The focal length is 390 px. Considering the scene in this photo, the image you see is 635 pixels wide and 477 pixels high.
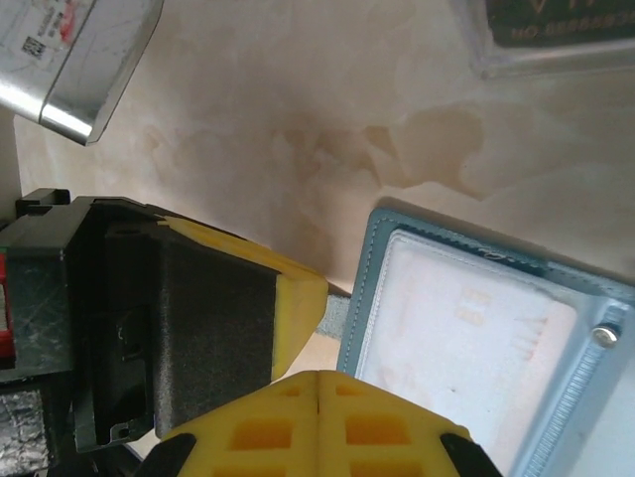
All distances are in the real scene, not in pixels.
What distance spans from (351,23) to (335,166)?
49 millimetres

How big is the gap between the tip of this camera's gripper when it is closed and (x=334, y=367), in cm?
8.5

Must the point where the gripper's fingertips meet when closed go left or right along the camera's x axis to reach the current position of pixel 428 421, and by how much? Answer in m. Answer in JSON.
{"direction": "right", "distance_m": 0.018}

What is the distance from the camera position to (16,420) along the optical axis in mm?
73

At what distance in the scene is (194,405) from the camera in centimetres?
11.3

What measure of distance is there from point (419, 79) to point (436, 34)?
0.013 meters

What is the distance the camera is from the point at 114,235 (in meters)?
0.103

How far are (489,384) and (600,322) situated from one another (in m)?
0.038

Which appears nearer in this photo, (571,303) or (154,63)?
(571,303)

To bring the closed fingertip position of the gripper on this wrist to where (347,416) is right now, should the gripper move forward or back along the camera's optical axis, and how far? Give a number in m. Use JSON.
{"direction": "back", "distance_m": 0.024}

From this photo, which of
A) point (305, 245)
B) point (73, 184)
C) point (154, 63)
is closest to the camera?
point (305, 245)

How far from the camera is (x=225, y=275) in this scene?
0.107 metres

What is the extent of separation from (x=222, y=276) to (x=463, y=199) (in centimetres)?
7.9

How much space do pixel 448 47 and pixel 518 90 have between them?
0.024 meters

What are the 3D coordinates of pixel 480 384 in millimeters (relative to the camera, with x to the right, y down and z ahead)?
(54, 47, 128)

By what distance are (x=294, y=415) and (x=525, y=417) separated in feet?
0.297

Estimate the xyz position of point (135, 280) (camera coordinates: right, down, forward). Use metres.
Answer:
(-0.049, 0.010, 0.104)

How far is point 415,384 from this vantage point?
14.3 cm

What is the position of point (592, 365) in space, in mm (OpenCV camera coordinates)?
(77, 34, 108)

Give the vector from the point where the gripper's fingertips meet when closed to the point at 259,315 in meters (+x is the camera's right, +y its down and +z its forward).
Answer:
(-0.018, -0.014, 0.021)

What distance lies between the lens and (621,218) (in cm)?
10.3

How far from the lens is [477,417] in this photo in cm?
13.1

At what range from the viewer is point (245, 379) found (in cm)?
11.7

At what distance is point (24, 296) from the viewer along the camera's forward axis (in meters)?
0.073

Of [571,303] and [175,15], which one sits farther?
[175,15]

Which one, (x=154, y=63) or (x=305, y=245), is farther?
(x=154, y=63)

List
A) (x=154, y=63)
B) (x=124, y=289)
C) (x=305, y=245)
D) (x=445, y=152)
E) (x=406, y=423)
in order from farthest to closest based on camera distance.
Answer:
(x=154, y=63) → (x=305, y=245) → (x=445, y=152) → (x=124, y=289) → (x=406, y=423)
